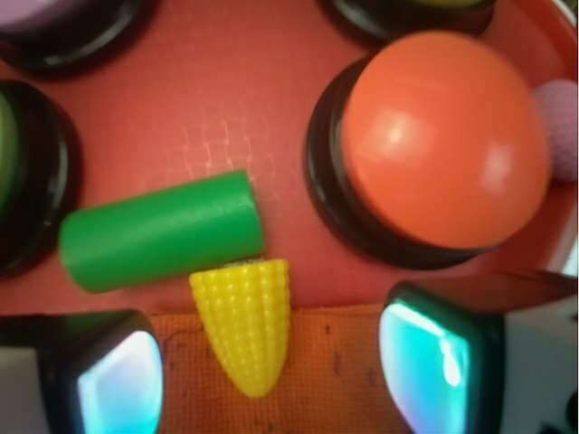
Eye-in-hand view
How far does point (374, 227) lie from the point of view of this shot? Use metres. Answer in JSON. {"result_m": 0.094}
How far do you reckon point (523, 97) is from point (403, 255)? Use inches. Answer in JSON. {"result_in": 2.6}
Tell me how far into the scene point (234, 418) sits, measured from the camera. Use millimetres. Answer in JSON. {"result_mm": 96}
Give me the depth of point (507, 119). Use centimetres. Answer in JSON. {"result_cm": 8.7}
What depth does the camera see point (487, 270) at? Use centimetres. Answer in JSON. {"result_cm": 11.4}
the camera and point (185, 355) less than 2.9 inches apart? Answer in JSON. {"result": false}
